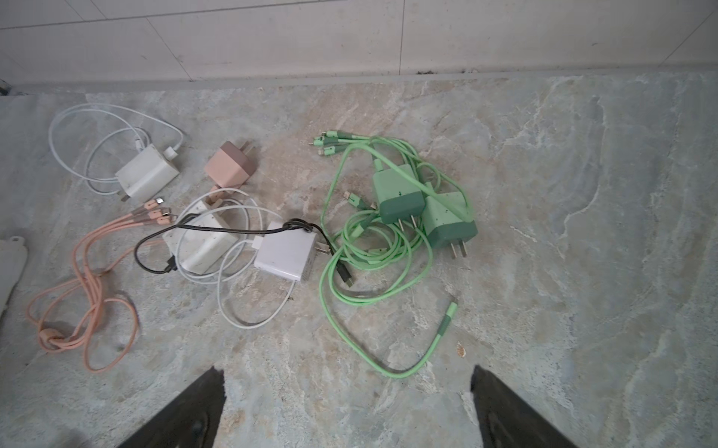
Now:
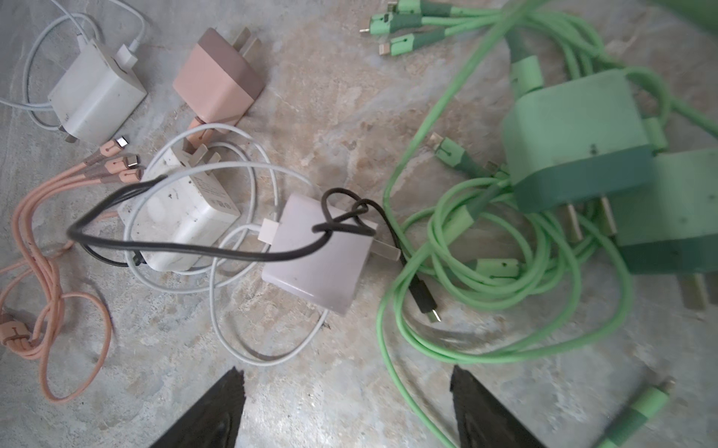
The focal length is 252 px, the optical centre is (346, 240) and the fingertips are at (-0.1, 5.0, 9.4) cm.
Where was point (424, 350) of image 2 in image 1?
[345, 301]
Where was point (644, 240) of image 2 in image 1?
[430, 230]
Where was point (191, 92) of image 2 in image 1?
[214, 172]
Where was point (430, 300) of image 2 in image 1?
[347, 273]
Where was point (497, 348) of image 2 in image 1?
[382, 294]
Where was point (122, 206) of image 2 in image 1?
[166, 233]
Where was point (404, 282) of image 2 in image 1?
[332, 264]
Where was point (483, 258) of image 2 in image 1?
[371, 249]
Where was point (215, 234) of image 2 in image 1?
[223, 249]
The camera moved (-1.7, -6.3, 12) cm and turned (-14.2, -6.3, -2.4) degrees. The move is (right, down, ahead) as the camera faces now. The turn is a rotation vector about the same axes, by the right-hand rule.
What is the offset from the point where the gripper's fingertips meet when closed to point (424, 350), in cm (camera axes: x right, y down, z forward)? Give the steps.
In image 1: (345, 301)
Lens distortion: small
With the camera's turn undone = (345, 301) rotated by (14.2, 6.3, 2.4) degrees = (371, 238)
Shift in y = 238 - 350 = -112 px
Pixels from centre = 238 - 240 = -2 px
Depth = (focal length * move down - pixels from centre * move ahead) / shift = (252 * (-6.3) - (-2) * 12) / (-112) = (-1587.6 - (-24)) / (-112) = -1563.6 / (-112) = 14.0 cm
Right of the camera ≈ 4.4 cm
Down from the camera ≈ 5.7 cm
Offset = (right, down, depth) - fingertips = (4.4, 5.7, 14.0) - (-0.1, 5.0, 9.4) = (4.5, 0.7, 4.6) cm
Is that point where the fingertips would close? no
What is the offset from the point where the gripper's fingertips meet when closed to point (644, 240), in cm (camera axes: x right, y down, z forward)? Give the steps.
In image 1: (430, 230)
Lens distortion: small
With the camera's turn undone = (430, 230) rotated by (14.2, 6.3, 2.4) degrees = (468, 168)
Shift in x = 468 - 644 = -176 px
Pixels from centre = 468 - 346 = 122 px
Depth = (focal length * move right - pixels from centre * move ahead) / shift = (252 * (-1.7) - 122 * 12) / (-176) = (-428.4 - 1464) / (-176) = -1892.4 / (-176) = 10.8 cm
Right of the camera = (x - centre x) * depth / focal length = (644 - 346) * 10.8 / 252 = 12.8 cm
Down from the camera = (y - centre y) * depth / focal length = (240 - 240) * 10.8 / 252 = 0.0 cm
Offset = (right, down, depth) - fingertips = (12.8, 0.0, 10.8) - (-0.1, 5.0, 9.4) = (12.9, -5.0, 1.4) cm
Is that point where the fingertips would close? no
